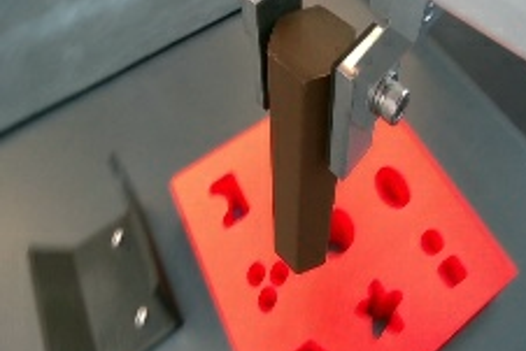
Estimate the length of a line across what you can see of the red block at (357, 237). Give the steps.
True size ≈ 22.9 cm
Edges: (228, 334), (444, 172)
Size in pixels = sqrt((444 - 228)^2 + (334 - 172)^2) = 270 px
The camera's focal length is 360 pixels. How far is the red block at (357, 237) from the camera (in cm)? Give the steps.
Distance from the camera = focal length * true size / size in pixels = 360 * 22.9 / 270 = 30.5 cm
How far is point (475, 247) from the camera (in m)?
0.316
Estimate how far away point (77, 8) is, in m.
0.458
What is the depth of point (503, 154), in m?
0.417
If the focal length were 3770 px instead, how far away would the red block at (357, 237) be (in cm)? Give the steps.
Distance from the camera = focal length * true size / size in pixels = 3770 * 22.9 / 270 = 319.8 cm
